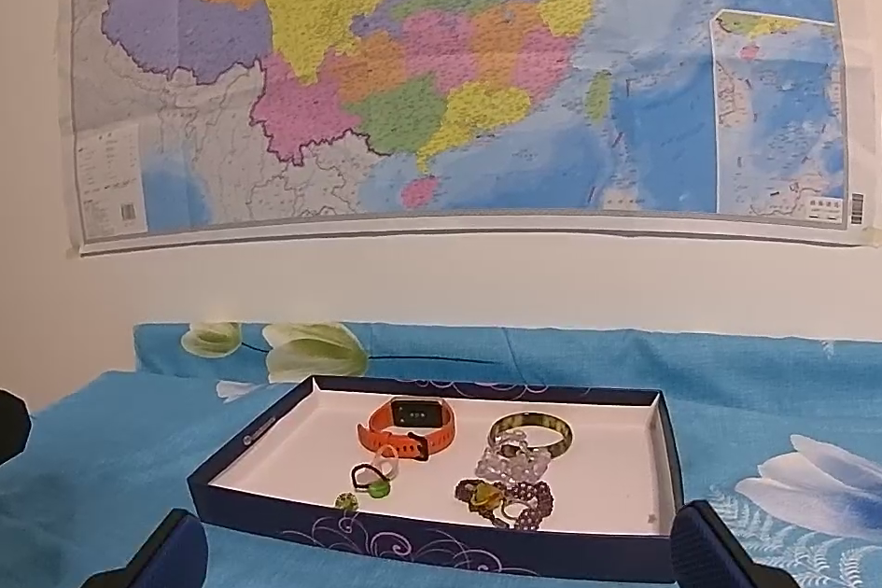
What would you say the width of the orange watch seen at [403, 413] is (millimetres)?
72mm

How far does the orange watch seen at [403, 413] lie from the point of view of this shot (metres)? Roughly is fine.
0.45m

